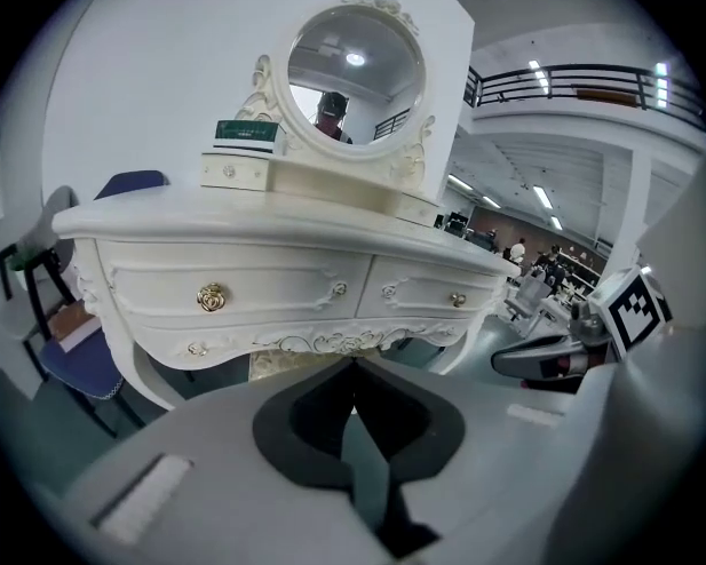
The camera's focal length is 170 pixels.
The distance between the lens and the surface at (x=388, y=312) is 11.8 inches.
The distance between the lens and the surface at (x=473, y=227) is 174.2 inches.
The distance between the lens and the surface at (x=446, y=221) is 182.6 inches.
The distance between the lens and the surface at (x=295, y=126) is 14.4 inches.
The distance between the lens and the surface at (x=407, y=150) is 19.5 inches.
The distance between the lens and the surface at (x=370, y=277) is 9.8 inches.
